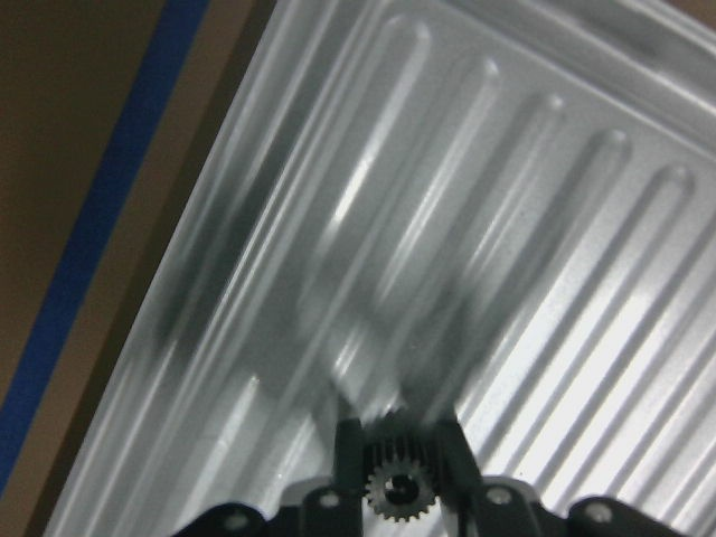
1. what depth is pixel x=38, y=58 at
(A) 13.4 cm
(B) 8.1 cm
A
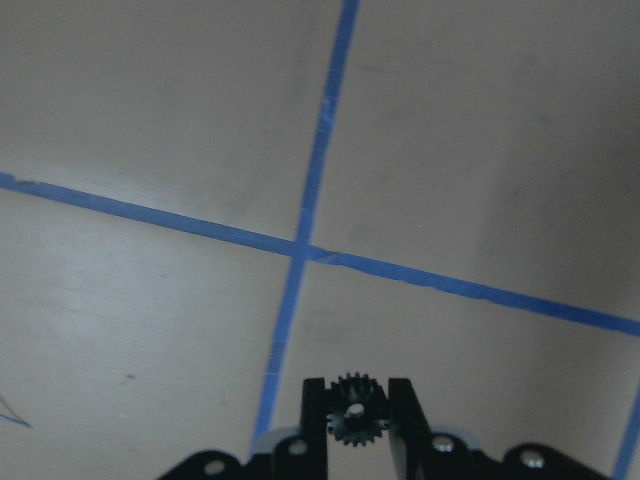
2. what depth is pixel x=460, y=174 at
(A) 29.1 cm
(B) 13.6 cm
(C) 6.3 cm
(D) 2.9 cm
A
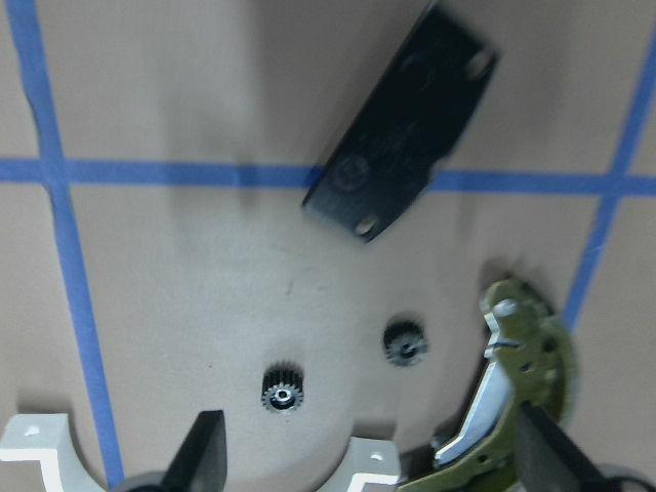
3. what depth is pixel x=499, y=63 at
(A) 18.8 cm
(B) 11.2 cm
A
